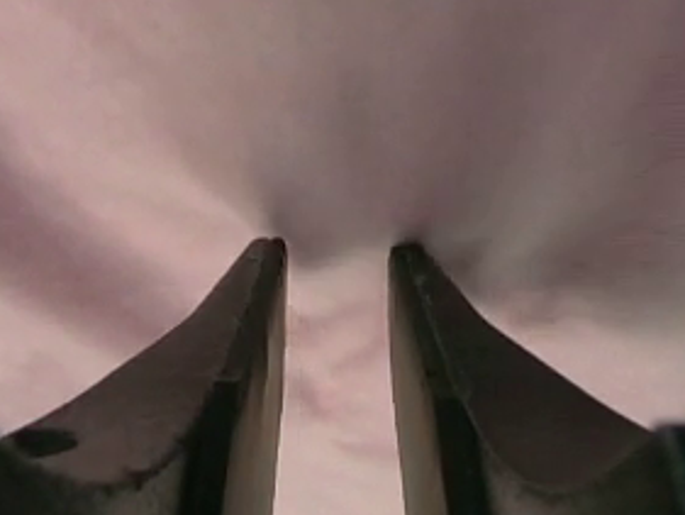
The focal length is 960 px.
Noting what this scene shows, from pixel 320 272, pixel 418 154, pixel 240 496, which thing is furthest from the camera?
pixel 320 272

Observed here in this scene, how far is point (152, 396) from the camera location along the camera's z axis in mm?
89

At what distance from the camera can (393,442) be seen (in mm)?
201

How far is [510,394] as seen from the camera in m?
0.089

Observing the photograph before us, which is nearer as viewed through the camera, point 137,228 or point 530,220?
point 530,220

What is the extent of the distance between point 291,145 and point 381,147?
1.4cm

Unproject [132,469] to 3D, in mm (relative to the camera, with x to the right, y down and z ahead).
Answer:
(-14, 14, 68)

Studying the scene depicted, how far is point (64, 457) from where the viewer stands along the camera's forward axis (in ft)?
0.239

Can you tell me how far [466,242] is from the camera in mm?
143

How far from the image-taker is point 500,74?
116 mm

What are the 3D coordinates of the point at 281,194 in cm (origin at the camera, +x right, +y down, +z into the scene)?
(-0.9, -1.0, 14.8)

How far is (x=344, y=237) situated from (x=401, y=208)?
1.4 cm

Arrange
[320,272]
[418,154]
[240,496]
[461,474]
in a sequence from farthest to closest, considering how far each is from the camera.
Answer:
1. [320,272]
2. [418,154]
3. [240,496]
4. [461,474]

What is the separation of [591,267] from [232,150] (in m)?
0.055

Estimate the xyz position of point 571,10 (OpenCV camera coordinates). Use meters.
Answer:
(0.026, -0.028, 0.105)

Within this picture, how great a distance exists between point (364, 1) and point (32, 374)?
0.508ft

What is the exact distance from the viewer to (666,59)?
106 millimetres

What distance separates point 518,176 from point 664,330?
36 mm

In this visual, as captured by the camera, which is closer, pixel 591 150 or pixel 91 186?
pixel 591 150

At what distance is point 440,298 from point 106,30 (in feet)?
0.197

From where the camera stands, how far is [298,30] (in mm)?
121

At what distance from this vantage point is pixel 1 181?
0.562 ft

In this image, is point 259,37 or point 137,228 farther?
point 137,228
